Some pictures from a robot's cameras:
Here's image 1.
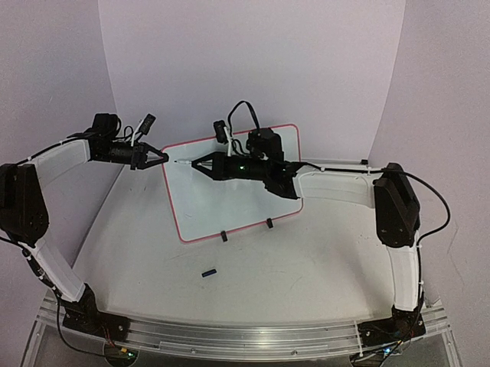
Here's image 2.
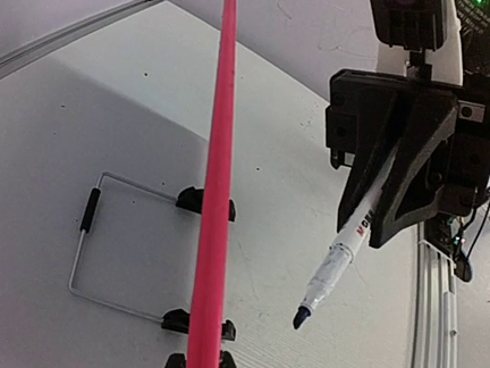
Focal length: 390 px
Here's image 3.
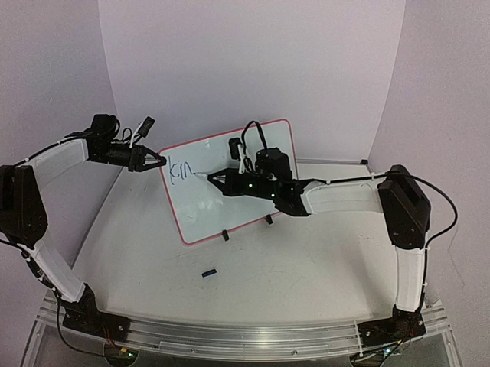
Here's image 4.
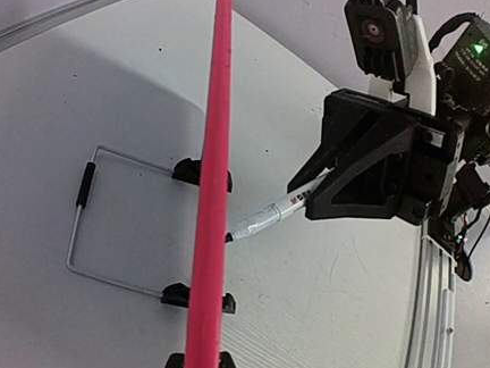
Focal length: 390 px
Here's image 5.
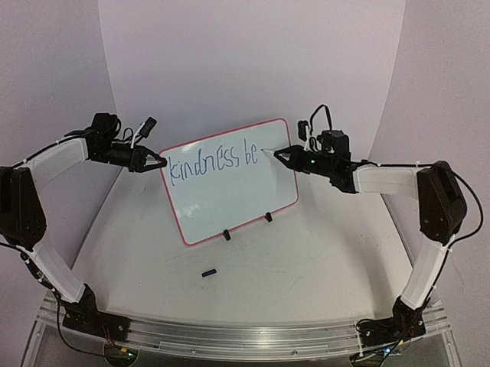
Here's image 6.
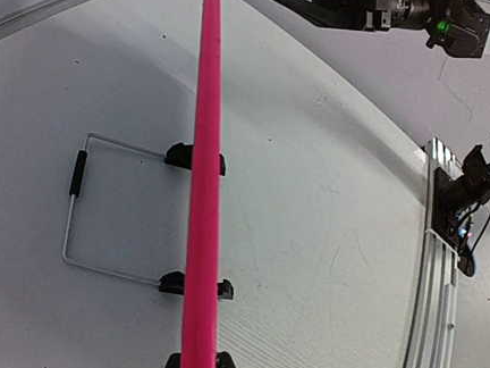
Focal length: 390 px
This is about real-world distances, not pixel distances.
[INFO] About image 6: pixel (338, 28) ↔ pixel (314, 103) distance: 35.2 centimetres.
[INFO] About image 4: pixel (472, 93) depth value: 25.2 centimetres.
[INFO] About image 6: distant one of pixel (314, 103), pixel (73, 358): Pixel (314, 103).
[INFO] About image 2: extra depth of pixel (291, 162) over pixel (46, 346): 33.8 centimetres.
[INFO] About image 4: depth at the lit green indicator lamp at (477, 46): 23.6 centimetres.
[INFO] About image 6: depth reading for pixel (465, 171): 66.1 centimetres.
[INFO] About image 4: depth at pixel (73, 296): 32.1 centimetres.
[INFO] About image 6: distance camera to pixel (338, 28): 34.6 centimetres.
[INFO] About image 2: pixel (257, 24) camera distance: 82.3 centimetres.
